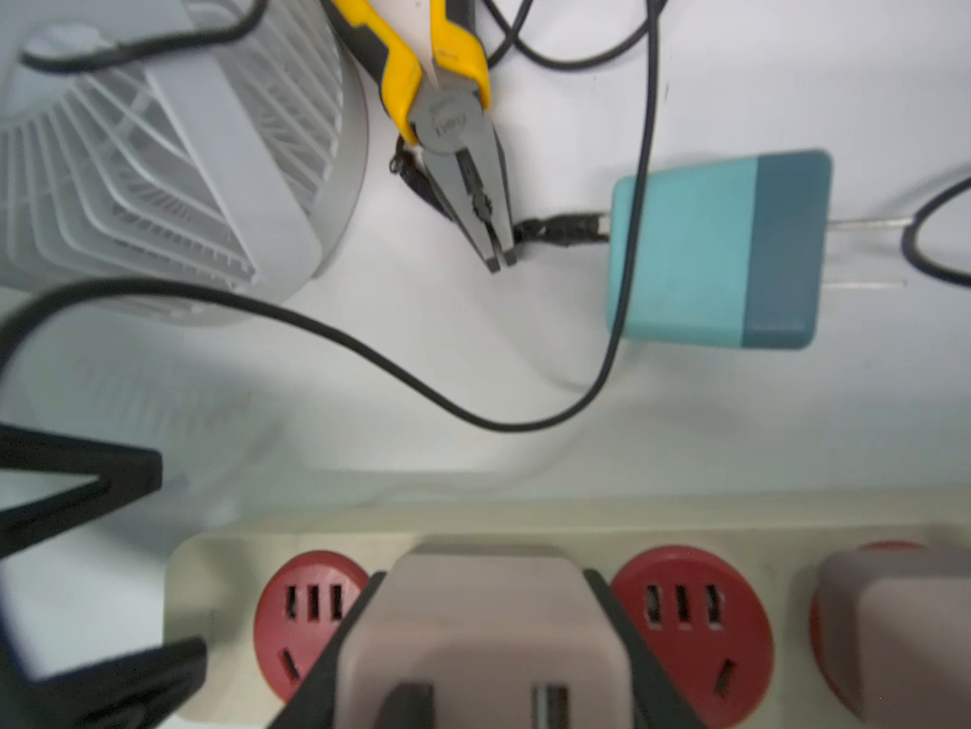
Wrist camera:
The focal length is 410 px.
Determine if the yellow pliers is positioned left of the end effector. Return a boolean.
True
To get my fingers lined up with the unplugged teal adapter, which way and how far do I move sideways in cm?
5.6cm right
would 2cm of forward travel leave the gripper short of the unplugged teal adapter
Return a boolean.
True
